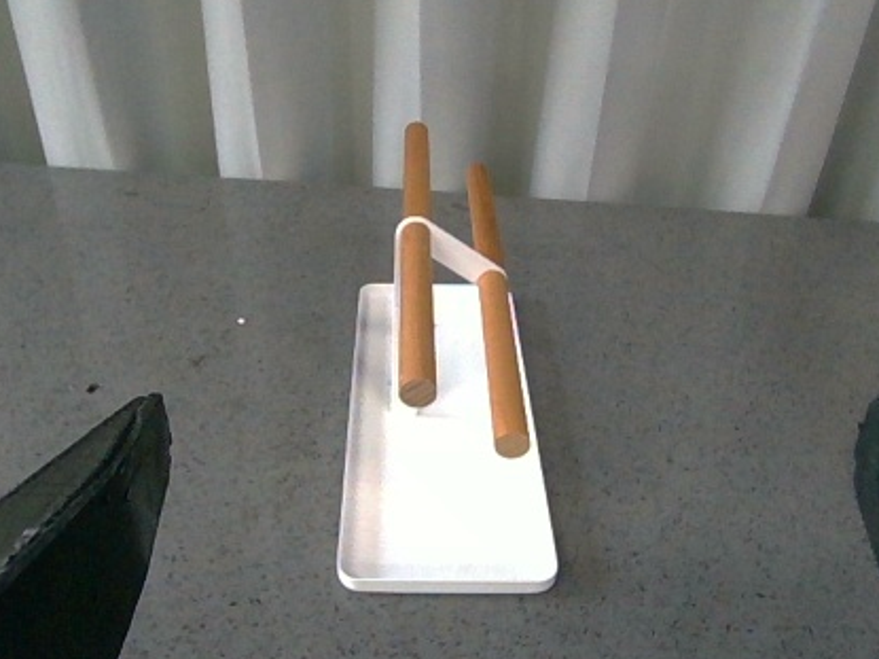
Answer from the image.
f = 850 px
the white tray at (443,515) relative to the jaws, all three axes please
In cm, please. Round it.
Left by 0cm, down by 27cm and forward by 23cm
